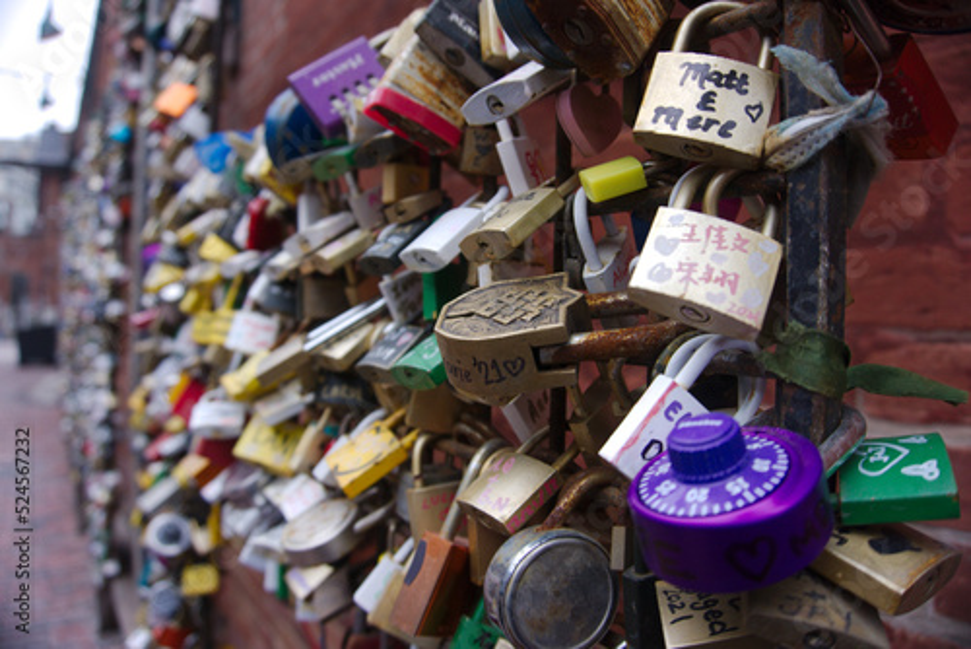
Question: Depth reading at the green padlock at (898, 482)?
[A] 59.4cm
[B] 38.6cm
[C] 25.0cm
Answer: C

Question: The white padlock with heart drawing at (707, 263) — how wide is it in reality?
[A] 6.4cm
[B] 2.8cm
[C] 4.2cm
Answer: C

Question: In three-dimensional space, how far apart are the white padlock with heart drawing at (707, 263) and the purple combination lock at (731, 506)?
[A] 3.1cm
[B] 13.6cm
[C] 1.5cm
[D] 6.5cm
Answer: D

